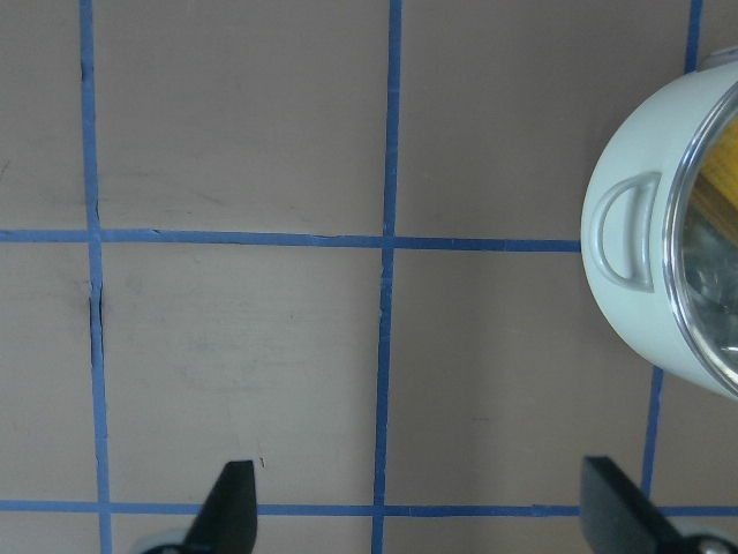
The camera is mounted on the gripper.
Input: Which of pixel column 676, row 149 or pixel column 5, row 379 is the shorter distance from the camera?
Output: Pixel column 676, row 149
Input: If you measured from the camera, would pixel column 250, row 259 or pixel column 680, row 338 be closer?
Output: Pixel column 680, row 338
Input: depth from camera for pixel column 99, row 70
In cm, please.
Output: Approximately 41.8 centimetres
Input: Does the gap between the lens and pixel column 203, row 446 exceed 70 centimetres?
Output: No
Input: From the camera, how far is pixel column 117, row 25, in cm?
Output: Approximately 41.4 centimetres
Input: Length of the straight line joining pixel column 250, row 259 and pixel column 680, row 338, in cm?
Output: Approximately 31.5 centimetres
